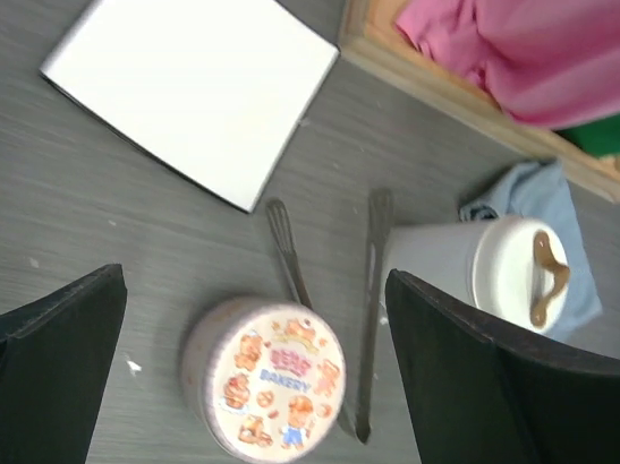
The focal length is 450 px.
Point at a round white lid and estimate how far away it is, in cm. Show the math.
Position in the image: (508, 280)
Opposite edges: (475, 259), (553, 280)
Size in pixels = √((553 - 475)² + (280 - 259)²) = 81 px
Real size ≈ 7.1 cm
Depth = focal length · real size / size in pixels = 450 · 7.1 / 81 = 39.4 cm
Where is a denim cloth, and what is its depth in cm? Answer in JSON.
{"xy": [534, 190], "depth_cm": 59.1}
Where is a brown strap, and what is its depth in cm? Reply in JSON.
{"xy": [544, 255], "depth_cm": 38.1}
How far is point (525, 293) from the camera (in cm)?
37.6
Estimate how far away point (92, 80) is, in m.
0.368
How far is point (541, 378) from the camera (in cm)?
6.9
